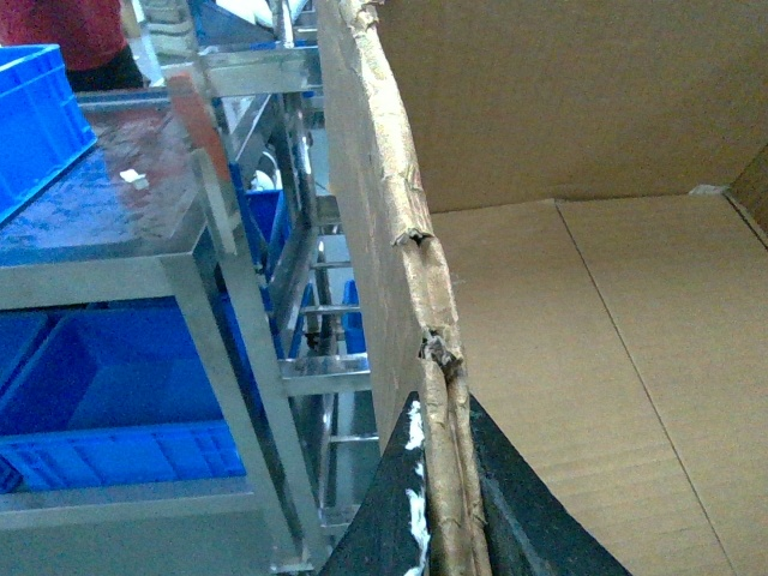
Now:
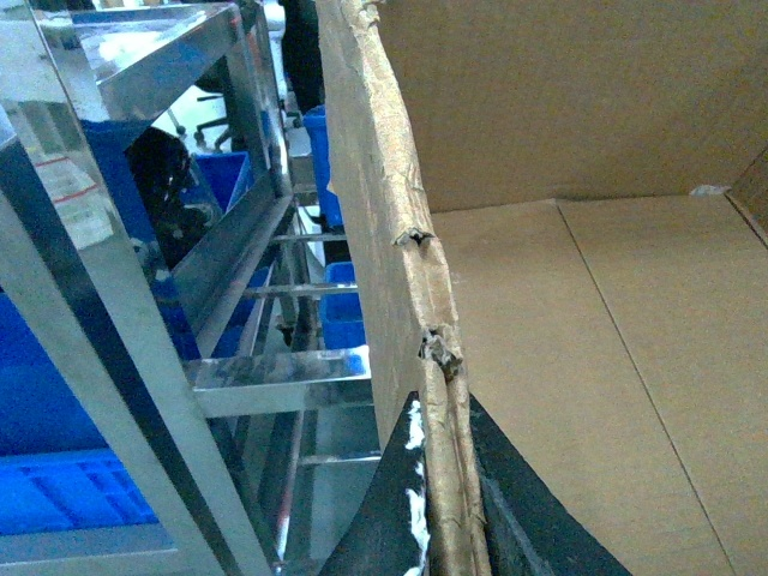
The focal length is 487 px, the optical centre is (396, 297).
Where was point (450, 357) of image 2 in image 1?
moved
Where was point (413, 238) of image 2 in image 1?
moved
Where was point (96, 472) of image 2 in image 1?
[201, 437]
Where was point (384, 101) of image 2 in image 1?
moved
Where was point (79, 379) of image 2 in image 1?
[215, 373]
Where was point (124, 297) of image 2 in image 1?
[252, 326]
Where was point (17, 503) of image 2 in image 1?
[144, 460]
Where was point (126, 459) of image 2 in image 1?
[233, 424]
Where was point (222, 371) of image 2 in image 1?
[299, 368]
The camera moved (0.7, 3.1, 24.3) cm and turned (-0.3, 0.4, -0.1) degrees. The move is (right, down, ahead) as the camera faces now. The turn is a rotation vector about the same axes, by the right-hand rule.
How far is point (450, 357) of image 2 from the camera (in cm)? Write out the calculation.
Match in image 1: it moved, so can't triangulate
Depth by eye: about 8.3 cm
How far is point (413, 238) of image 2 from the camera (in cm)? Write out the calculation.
Match in image 1: it moved, so can't triangulate
Depth by eye: about 9.8 cm
